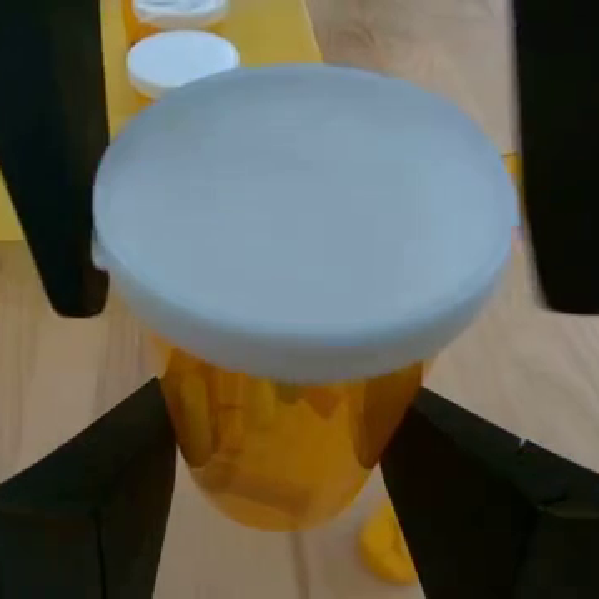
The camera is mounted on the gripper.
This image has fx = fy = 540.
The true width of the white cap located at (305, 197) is 4.2 centimeters.
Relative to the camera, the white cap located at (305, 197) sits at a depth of 5.7 centimeters.
